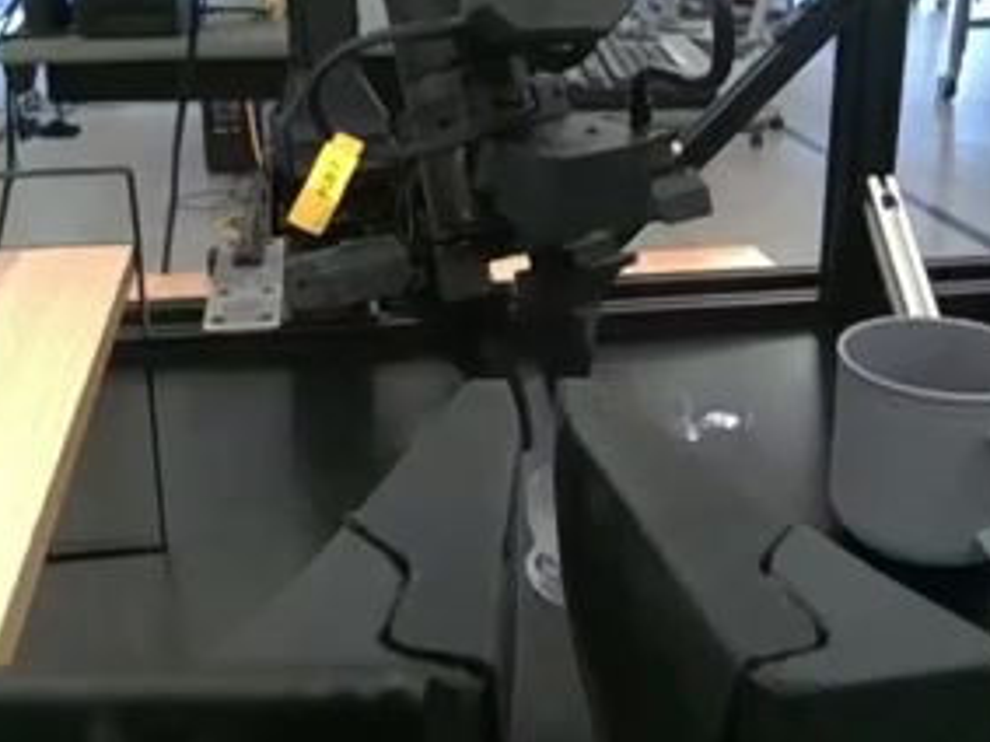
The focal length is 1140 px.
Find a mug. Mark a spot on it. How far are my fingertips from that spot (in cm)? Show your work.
Where the fingertips would meet: at (536, 441), depth: about 11.0 cm
Mug: at (949, 474), depth: about 47.1 cm
Ahead = object depth - fingertip depth = 47.1 - 11.0 = 36.1 cm
Right of the fingertips: about 20.6 cm
Down from the fingertips: about 7.8 cm
Straight-line distance = sqrt(ahead^2 + right^2 + down^2) = sqrt(36.1^2 + 20.6^2 + 7.8^2) = 42.3 cm
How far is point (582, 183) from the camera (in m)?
0.417
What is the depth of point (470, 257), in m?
0.457
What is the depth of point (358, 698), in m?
0.035
